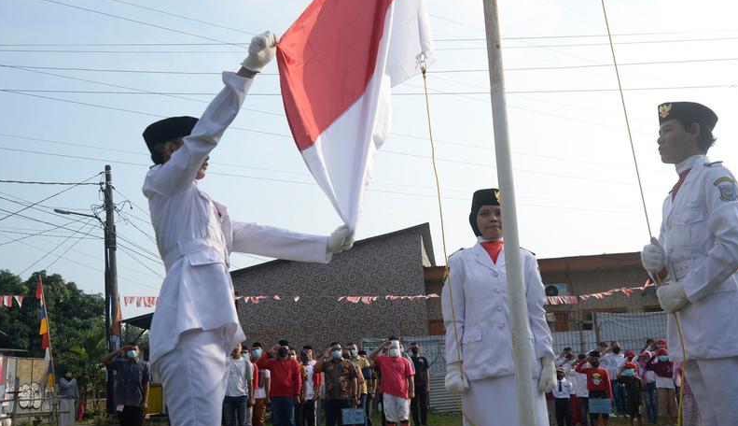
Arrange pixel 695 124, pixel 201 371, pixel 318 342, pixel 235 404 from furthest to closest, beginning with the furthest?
pixel 318 342
pixel 235 404
pixel 695 124
pixel 201 371

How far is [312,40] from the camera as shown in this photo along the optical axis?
471 cm

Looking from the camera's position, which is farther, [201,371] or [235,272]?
[235,272]

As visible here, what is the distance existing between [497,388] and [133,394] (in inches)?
445

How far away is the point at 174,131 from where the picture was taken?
4173 mm

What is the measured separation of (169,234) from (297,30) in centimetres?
149

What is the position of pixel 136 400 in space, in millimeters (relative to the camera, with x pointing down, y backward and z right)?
(3318, -14602, -4134)

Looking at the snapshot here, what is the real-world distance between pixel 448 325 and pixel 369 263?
1000 inches

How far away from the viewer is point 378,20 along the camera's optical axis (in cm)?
463

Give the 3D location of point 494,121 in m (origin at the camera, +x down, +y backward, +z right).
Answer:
(-0.46, -4.10, 0.64)

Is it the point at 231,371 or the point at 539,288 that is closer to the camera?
the point at 539,288

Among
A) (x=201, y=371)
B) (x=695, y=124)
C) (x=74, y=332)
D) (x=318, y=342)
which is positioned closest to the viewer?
(x=201, y=371)

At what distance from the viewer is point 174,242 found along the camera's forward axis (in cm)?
392

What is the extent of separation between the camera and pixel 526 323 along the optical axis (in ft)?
13.0

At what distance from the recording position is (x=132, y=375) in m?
15.1

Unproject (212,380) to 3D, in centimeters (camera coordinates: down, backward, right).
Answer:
(74, -365, -70)

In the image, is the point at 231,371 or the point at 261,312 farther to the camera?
the point at 261,312

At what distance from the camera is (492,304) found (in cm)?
492

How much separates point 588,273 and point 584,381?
41.3 feet

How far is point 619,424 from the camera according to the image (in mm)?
19217

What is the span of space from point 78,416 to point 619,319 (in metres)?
22.6

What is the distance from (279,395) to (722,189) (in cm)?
1236

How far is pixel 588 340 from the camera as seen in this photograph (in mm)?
25077
